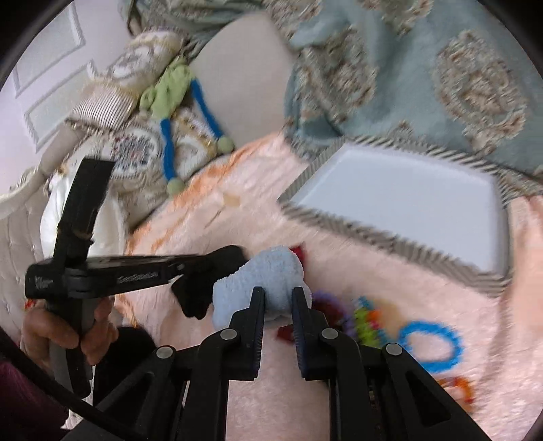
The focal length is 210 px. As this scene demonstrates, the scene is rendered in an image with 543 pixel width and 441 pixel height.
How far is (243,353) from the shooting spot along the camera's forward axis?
2.71 inches

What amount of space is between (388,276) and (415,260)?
0.117 feet

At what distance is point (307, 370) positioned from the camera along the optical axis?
6.1 cm

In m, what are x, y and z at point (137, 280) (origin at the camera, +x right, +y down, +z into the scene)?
(-0.090, 0.026, 0.116)

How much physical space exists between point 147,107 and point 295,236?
2.678 feet

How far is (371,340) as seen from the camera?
0.506 feet

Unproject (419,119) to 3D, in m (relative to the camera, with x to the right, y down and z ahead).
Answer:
(0.277, -0.231, 0.276)

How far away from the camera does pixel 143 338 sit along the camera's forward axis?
0.247 meters

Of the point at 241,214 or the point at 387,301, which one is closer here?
the point at 387,301

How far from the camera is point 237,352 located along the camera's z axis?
70 mm

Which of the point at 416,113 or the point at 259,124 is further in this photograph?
the point at 259,124

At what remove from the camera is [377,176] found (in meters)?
0.313

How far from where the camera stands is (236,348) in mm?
71

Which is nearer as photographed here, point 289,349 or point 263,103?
point 289,349

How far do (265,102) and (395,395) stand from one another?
27.69 inches

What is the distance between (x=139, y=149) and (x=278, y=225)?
0.649 m

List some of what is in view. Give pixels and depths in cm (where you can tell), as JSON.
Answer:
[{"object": "pale blue scrunchie", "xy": [261, 275]}, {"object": "bedspread", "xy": [373, 278], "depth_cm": 21.0}, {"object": "blue beaded bracelet", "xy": [431, 346]}]

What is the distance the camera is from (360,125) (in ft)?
1.241
